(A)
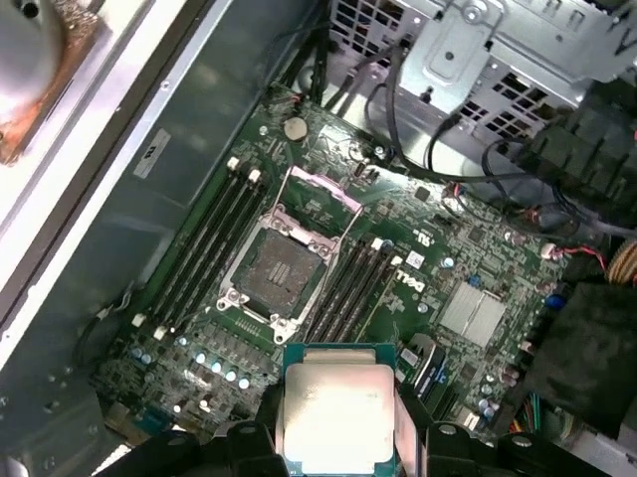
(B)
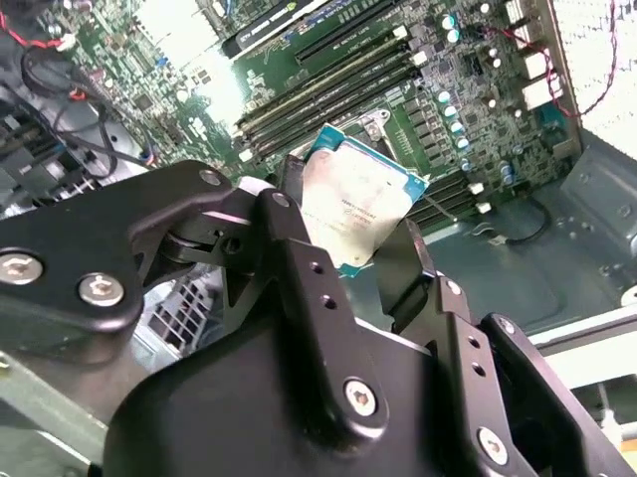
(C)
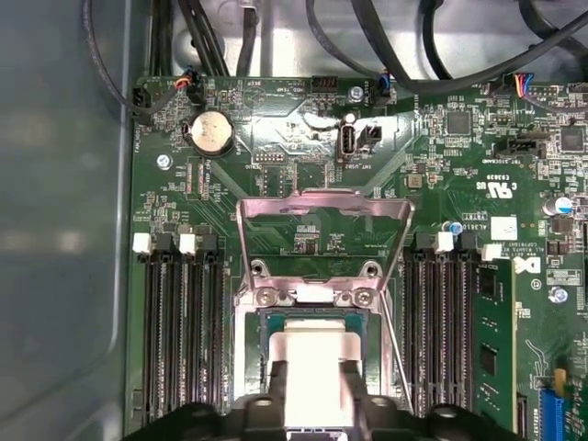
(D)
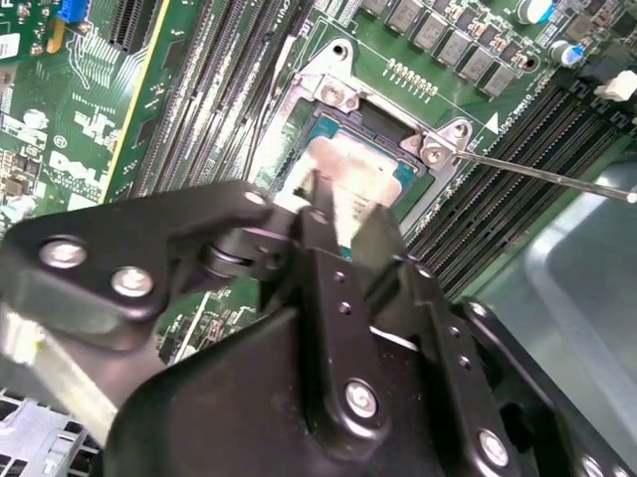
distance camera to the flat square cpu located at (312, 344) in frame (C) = 15.8 cm.
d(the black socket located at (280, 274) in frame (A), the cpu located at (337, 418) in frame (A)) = 19.0 cm.
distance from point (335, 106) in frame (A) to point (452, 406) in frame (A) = 27.9 cm.
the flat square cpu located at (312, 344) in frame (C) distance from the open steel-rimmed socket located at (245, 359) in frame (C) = 3.7 cm.
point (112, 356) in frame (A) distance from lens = 32.6 cm.
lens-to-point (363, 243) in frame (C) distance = 17.9 cm.
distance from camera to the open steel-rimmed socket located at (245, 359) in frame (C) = 17.4 cm.
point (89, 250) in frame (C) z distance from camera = 14.8 cm.
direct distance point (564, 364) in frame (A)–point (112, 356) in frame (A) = 35.1 cm.
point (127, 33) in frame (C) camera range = 17.6 cm.
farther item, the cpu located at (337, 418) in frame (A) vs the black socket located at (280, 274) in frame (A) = The black socket.
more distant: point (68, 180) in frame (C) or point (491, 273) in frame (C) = Point (491, 273) in frame (C).
